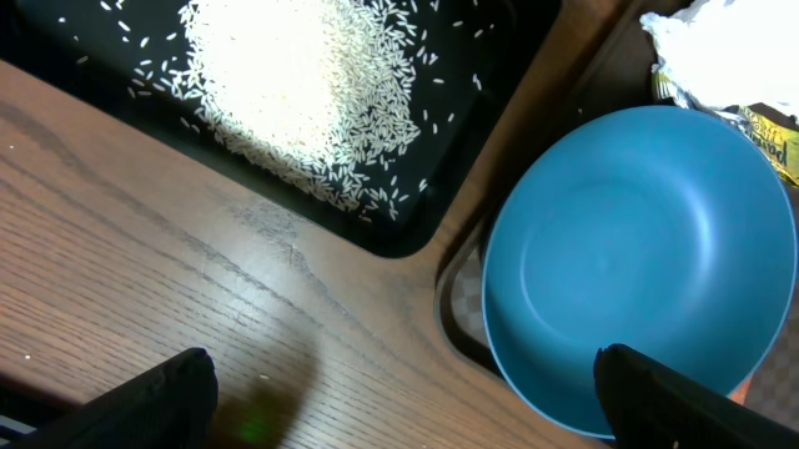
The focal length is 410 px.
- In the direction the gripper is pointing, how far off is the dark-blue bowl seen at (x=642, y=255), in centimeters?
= 17.5
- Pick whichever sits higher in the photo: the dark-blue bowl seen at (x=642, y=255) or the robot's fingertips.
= the dark-blue bowl seen at (x=642, y=255)
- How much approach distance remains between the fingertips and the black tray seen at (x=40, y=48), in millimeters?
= 168
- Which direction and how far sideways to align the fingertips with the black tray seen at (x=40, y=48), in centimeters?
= 19.7 left
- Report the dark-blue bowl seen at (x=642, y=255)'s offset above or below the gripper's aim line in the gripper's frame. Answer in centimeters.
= 7.2 down
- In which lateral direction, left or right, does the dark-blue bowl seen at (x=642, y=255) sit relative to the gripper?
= right
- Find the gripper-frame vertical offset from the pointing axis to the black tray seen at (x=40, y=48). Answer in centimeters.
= 6.3 up
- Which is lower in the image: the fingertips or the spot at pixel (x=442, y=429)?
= the spot at pixel (x=442, y=429)
